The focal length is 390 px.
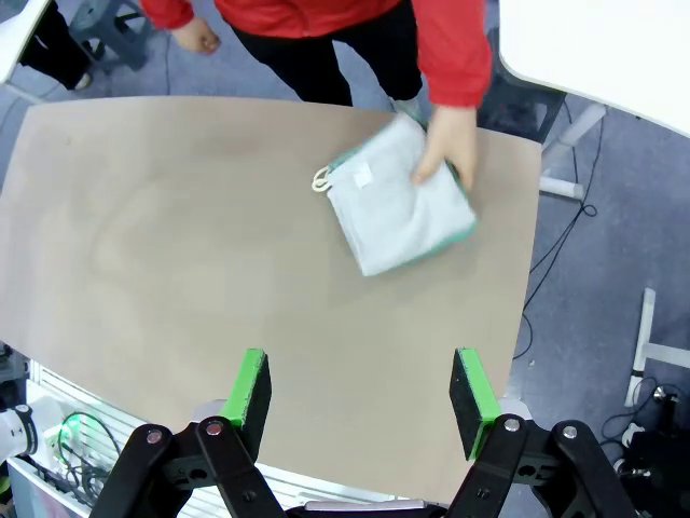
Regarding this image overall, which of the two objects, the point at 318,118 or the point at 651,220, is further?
the point at 651,220

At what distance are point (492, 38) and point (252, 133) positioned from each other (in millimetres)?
931

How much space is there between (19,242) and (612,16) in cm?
142.8

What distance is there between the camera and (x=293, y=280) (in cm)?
59.6

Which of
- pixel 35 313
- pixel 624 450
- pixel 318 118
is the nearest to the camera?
pixel 318 118

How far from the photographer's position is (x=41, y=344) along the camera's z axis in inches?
25.88

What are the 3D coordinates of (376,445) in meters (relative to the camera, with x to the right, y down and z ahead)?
(0.047, 0.272, 0.562)

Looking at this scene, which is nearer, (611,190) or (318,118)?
(318,118)

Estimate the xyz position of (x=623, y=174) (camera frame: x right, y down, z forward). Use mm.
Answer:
(1209, -413, 1366)

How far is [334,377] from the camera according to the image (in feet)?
1.90

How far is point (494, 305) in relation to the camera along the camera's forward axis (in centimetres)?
55.7

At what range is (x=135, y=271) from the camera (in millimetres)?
633

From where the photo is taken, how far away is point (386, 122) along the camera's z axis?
0.60 meters

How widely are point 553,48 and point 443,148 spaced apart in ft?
1.29

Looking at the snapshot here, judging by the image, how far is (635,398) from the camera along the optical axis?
1293 millimetres

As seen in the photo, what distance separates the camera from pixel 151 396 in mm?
615

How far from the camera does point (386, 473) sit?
0.56m

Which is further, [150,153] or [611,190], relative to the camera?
[611,190]

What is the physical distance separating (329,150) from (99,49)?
2050 millimetres

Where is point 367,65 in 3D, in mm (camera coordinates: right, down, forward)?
(89, -889, 1548)

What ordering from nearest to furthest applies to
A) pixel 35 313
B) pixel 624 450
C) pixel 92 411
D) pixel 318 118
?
pixel 318 118 < pixel 35 313 < pixel 92 411 < pixel 624 450

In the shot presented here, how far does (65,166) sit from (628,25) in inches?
49.93

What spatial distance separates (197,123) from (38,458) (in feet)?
2.98
